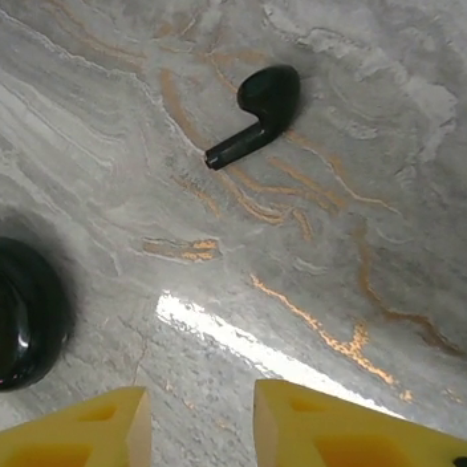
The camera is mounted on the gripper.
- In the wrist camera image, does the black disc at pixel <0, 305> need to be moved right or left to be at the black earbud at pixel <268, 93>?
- right
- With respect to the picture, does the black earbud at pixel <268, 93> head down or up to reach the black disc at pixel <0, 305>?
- down
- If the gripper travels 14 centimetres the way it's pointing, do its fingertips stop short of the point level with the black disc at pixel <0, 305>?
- no
